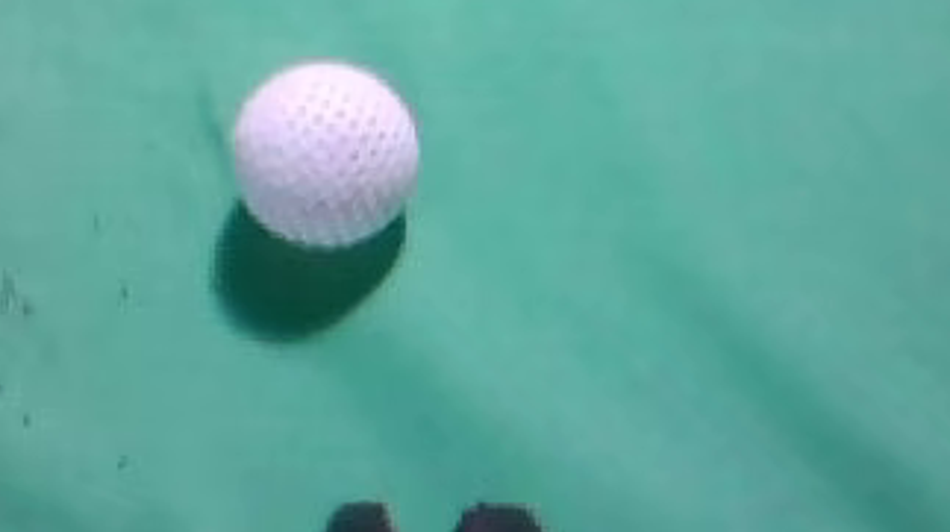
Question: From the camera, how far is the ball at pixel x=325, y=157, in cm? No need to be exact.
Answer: Its depth is about 29 centimeters.

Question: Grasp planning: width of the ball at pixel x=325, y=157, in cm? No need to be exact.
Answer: 4 centimeters wide.

